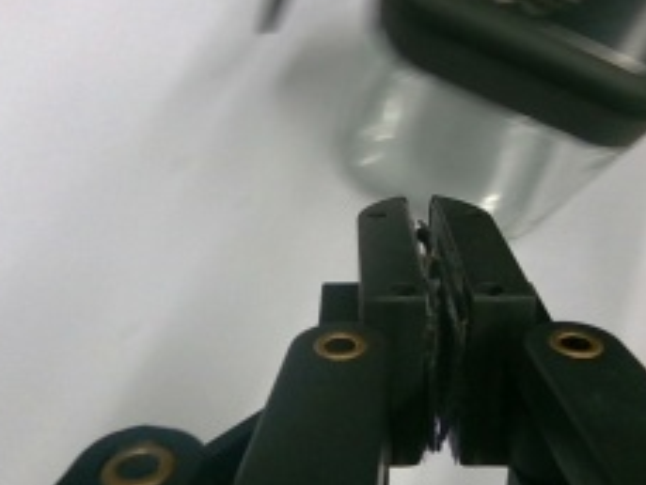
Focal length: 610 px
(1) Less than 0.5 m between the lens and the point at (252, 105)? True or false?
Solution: true
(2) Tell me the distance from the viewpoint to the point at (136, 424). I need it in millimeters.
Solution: approximately 171 mm
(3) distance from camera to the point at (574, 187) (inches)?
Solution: approximately 8.5 in
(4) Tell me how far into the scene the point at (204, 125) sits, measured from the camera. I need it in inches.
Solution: approximately 8.1 in
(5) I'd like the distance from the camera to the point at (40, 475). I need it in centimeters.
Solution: approximately 16.4 cm
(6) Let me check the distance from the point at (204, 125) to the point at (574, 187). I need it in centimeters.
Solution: approximately 13.1 cm
